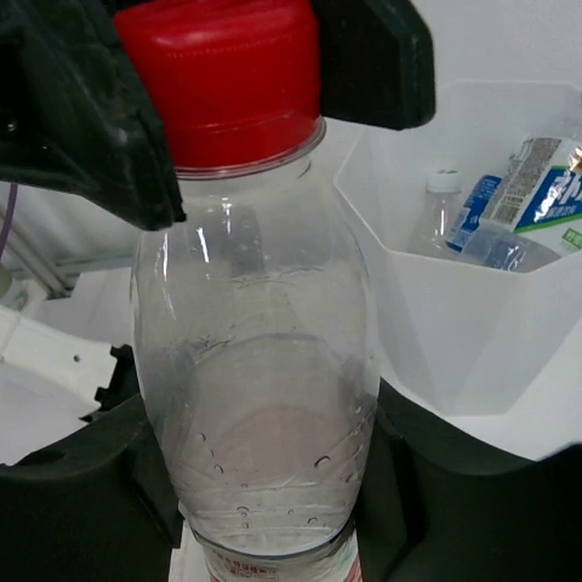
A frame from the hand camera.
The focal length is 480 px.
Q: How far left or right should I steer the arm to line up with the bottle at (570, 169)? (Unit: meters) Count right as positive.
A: 0.198
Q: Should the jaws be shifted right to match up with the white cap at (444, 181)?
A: yes
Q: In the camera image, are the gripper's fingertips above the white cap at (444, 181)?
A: no
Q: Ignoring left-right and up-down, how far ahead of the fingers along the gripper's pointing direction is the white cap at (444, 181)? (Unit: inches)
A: 12.0
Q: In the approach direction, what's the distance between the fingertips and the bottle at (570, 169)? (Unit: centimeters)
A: 18.7
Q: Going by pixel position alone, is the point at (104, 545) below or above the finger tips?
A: below
